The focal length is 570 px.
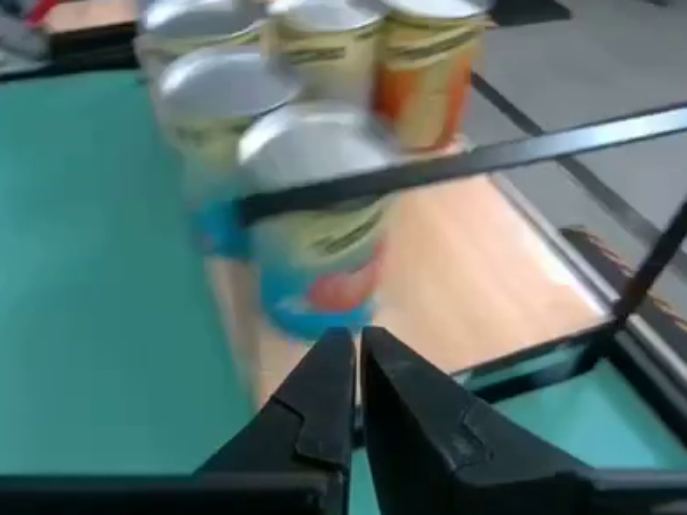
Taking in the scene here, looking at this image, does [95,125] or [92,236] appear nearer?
[92,236]

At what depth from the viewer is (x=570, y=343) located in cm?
30.4

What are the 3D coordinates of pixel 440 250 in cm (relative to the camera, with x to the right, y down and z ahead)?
(5.5, -0.4, 33.5)

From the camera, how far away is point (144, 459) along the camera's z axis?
0.914ft

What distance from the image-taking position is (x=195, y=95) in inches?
10.64

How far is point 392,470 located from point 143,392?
25.5cm

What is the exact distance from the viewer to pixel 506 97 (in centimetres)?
208.1

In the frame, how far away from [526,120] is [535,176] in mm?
297

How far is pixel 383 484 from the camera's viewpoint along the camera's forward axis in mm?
85

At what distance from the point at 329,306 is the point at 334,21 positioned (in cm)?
16.8

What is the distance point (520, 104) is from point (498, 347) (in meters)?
1.93

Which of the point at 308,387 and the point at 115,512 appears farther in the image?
the point at 308,387

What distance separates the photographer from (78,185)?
0.42m

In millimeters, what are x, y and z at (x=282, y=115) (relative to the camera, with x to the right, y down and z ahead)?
(-28, -63, 254)

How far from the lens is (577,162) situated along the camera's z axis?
184.7 centimetres

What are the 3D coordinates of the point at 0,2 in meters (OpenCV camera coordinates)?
(-0.323, -0.240, 0.519)

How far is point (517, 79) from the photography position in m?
2.17

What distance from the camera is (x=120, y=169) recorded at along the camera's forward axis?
16.98 inches

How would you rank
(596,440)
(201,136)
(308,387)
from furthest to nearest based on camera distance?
(596,440), (201,136), (308,387)

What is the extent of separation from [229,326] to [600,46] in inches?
99.25

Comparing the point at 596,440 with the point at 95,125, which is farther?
the point at 95,125

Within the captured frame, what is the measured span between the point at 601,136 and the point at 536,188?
164.9 cm

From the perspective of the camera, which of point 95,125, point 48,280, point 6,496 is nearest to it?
point 6,496
